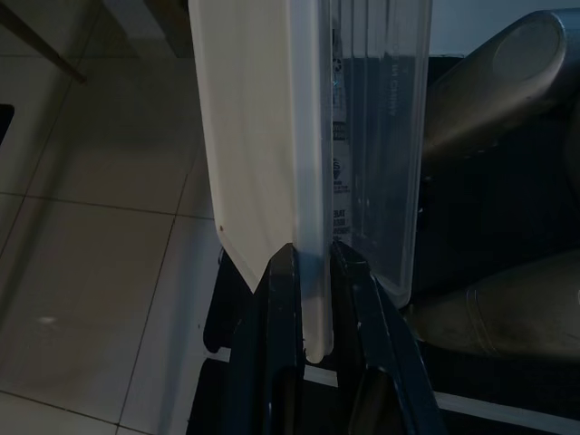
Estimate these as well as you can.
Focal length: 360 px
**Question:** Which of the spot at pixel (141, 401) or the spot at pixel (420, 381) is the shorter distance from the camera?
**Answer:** the spot at pixel (420, 381)

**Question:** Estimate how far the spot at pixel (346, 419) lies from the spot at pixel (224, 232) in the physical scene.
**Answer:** 22.2 cm

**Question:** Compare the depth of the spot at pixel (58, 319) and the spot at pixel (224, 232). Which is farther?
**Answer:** the spot at pixel (58, 319)

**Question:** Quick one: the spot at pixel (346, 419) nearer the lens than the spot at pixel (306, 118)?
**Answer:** yes

